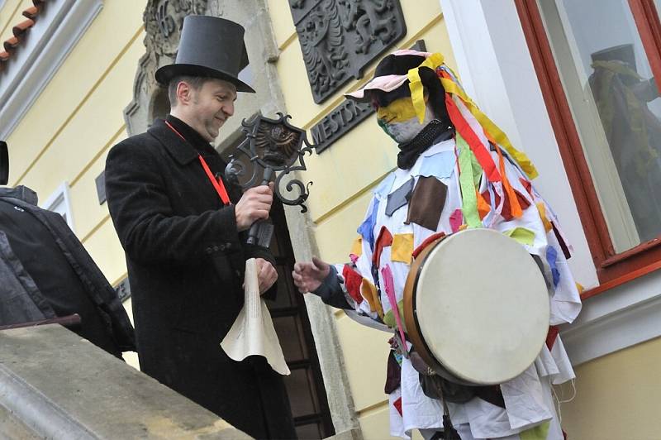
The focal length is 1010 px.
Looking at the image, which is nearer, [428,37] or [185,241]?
[185,241]

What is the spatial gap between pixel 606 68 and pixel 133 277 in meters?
1.85

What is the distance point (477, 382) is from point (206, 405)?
0.83 metres

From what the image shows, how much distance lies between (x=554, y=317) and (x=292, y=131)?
105 centimetres

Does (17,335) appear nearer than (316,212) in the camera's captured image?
Yes

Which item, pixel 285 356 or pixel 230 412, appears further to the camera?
pixel 285 356

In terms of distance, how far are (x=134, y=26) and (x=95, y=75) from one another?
30.4 inches

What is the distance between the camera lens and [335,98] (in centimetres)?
484

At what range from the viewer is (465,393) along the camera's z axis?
3.12 meters

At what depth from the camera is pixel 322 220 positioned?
4.96 meters

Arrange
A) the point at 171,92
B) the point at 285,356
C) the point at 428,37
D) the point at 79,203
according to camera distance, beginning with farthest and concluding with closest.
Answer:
the point at 79,203, the point at 285,356, the point at 428,37, the point at 171,92

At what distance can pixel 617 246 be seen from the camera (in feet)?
11.9

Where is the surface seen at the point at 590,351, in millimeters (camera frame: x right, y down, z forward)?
(887, 450, 3463)

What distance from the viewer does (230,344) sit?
10.3 feet

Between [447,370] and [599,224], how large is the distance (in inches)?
41.1

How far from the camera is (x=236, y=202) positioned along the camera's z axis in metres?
3.56

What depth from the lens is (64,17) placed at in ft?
25.1

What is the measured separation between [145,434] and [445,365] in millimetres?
1048

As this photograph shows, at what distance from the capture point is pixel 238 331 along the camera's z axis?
3.17 meters

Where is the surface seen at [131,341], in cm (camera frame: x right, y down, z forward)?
(-78, 47, 397)

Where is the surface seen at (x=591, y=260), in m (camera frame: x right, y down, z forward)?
(0.93, 0.14, 3.63)

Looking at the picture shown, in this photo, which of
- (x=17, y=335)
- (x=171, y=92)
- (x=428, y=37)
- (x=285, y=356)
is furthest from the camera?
(x=285, y=356)

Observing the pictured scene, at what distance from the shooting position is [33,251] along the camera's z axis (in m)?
3.87
